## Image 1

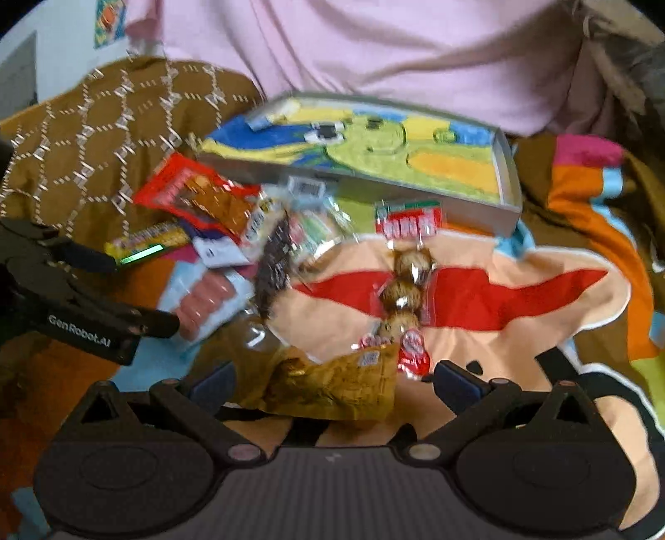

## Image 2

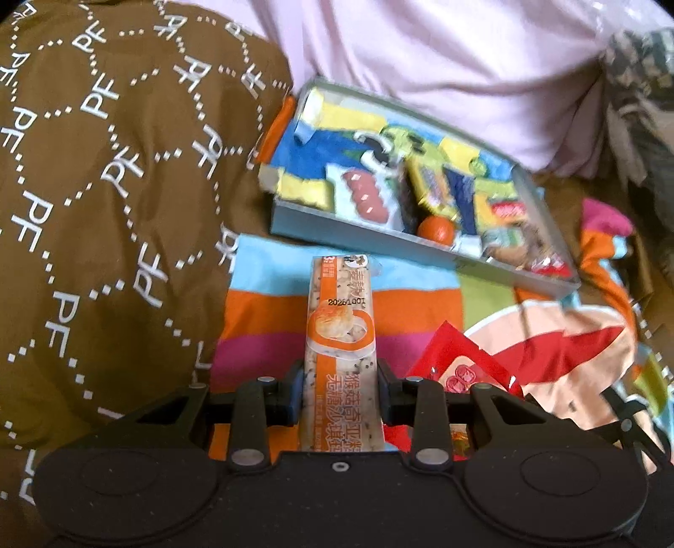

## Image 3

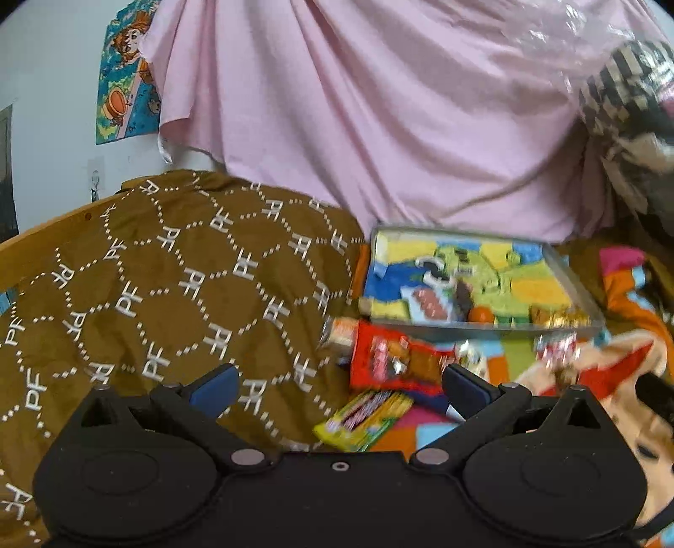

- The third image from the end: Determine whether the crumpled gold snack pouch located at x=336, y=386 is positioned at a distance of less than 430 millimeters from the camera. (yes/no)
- yes
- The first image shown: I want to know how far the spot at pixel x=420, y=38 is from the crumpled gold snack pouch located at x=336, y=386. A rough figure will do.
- My estimate is 488 millimeters.
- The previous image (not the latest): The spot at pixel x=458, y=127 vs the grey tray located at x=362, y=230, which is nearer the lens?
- The grey tray located at x=362, y=230.
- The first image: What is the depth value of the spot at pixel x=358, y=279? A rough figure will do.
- Roughly 256 millimeters from the viewpoint.
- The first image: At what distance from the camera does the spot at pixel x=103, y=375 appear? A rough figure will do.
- Around 202 millimeters.
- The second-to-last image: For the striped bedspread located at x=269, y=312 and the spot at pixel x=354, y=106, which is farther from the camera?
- That would be the spot at pixel x=354, y=106.
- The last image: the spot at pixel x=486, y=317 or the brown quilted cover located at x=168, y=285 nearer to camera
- The brown quilted cover located at x=168, y=285 is closer.
